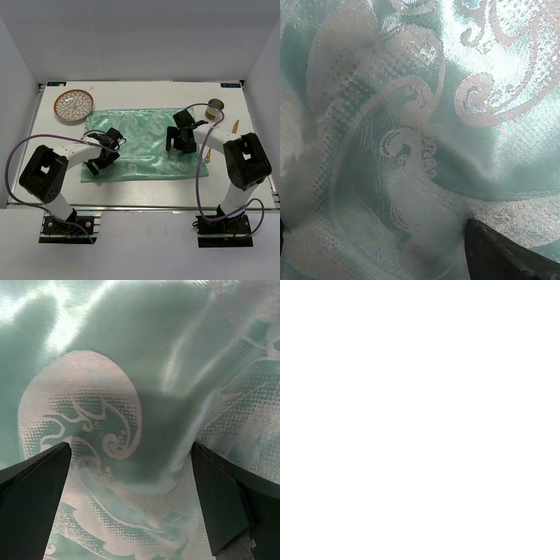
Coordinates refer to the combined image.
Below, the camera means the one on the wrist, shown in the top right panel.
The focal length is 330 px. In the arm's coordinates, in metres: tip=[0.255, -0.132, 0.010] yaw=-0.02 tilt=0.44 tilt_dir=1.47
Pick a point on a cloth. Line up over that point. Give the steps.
Cloth: pixel (397, 109)
Where the gripper would land: (371, 226)
Offset right in the picture ≈ 0.011 m
Offset up in the picture ≈ 0.053 m
Picture right, in the arm's axes = (cos(yaw), sin(yaw)) = (cos(-0.02), sin(-0.02)) = (1.000, -0.020)
Picture up, in the arm's axes = (-sin(yaw), cos(yaw)) = (0.020, 1.000)
Move = offset right × picture right + offset up × picture up = 0.011 × (1.000, -0.020) + 0.053 × (0.020, 1.000) = (0.012, 0.053) m
Target = tip + move = (0.255, -0.132) + (0.012, 0.053) = (0.267, -0.079) m
Distance to move = √(0.012² + 0.053²) = 0.054 m
Already lined up (within 0.02 m)? 0.054 ≥ 0.02, so no
